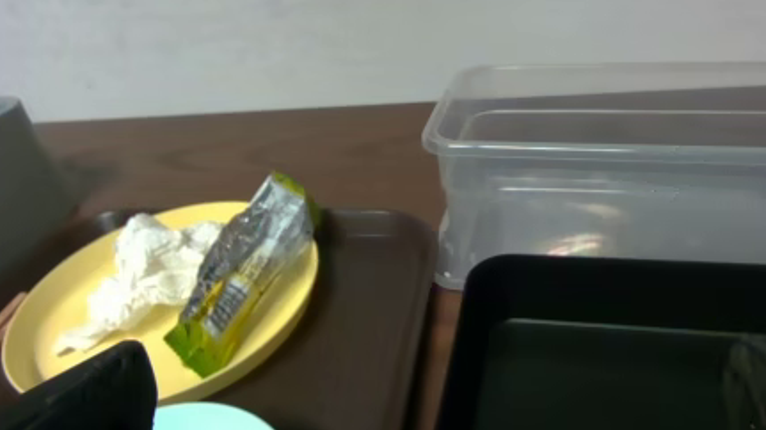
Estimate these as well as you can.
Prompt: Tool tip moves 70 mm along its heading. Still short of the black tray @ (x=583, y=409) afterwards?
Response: yes

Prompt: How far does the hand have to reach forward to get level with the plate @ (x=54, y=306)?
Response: roughly 221 mm

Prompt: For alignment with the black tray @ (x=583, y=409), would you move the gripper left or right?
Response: right

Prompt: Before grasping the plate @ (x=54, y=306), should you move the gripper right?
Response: no

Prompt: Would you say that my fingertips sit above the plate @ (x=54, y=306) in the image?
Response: no

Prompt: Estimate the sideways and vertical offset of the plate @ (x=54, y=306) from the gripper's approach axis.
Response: left by 236 mm / down by 152 mm

